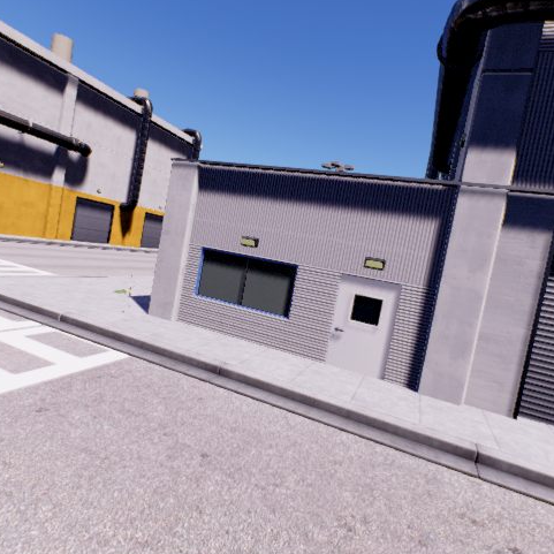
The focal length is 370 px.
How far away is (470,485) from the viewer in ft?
19.0

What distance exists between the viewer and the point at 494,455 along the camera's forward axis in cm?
630

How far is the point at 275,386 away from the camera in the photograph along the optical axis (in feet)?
25.0

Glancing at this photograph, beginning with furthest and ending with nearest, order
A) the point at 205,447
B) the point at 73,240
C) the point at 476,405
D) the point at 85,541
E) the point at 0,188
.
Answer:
the point at 73,240 > the point at 0,188 > the point at 476,405 > the point at 205,447 > the point at 85,541

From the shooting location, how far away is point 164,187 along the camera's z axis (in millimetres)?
47293

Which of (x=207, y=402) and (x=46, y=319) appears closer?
(x=207, y=402)

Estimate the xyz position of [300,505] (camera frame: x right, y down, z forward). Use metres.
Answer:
(0.27, 2.76, 4.56)

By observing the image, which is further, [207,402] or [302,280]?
[302,280]

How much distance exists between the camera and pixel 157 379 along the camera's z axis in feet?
24.3

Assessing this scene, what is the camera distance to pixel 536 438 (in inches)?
294

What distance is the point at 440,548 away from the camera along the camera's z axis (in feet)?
14.2

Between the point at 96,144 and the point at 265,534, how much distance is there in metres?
40.7

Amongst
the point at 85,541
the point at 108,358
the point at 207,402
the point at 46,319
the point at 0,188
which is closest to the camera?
the point at 85,541

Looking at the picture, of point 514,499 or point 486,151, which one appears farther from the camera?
point 486,151

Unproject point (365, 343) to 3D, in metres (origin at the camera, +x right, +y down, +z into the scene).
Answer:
(2.24, 1.68, 9.49)

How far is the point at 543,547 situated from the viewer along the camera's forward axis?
4696 millimetres

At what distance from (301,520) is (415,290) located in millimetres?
6130

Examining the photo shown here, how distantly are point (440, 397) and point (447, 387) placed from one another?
11.5 inches

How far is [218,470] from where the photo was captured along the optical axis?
4896 mm

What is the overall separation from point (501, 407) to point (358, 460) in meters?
4.50

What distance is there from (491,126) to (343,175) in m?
3.32

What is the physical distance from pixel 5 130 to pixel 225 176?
2823cm

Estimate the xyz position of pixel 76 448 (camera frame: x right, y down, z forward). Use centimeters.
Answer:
(-261, 222, 474)
